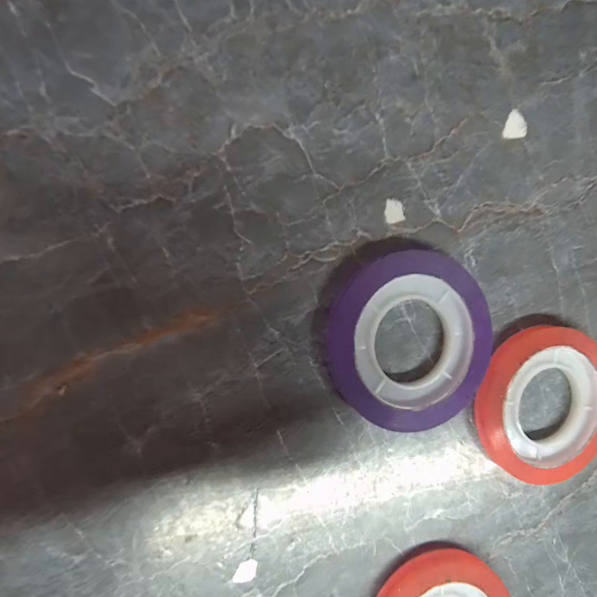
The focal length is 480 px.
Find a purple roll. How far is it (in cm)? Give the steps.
Position in the image: (413, 274)
Endpoints: (396, 251), (422, 430)
Apparent size = sqrt((422 - 396)**2 + (430 - 251)**2) = 181 px
Real size ~ 5.3 cm
Depth = focal length * real size / apparent size = 480 * 5.3 / 181 = 14.1 cm
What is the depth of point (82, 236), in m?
0.13
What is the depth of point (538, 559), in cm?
18.3
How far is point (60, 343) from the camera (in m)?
0.13
